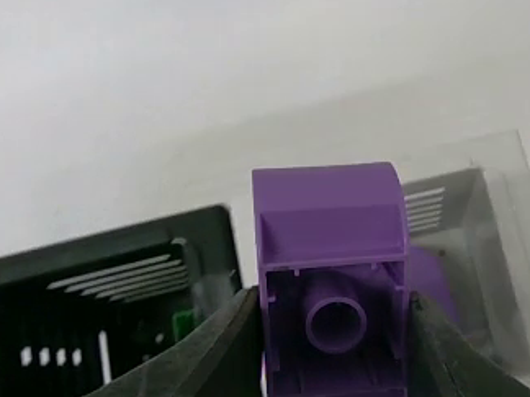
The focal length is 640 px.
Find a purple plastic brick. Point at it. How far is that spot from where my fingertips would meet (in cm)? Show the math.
Where the fingertips would meet: at (334, 308), depth ≈ 14.9 cm
Purple plastic brick: at (329, 223), depth ≈ 13.7 cm
Ahead = object depth - fingertip depth = 13.7 - 14.9 = -1.2 cm
Right of the fingertips ≈ -0.1 cm
Down from the fingertips ≈ -2.0 cm
Total distance = √(ahead² + right² + down²) = √((-1.2)² + (-0.1)² + (-2.0)²) = 2.3 cm
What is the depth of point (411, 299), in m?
0.137
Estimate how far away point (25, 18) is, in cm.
40.7
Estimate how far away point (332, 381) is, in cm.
15.0
